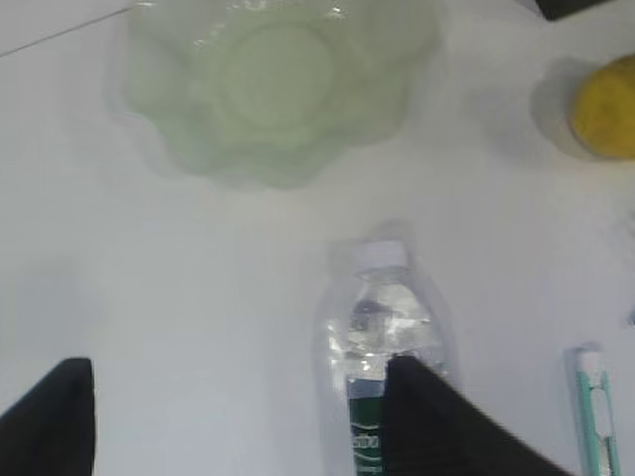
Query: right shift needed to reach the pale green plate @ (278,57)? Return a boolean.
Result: true
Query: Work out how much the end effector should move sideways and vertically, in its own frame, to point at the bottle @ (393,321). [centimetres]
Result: 10.7 centimetres right / 13.3 centimetres down
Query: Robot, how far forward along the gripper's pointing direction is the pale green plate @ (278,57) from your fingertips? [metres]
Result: approx. 0.406 metres
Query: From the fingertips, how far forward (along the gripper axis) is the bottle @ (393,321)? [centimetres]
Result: approx. 27.4 centimetres
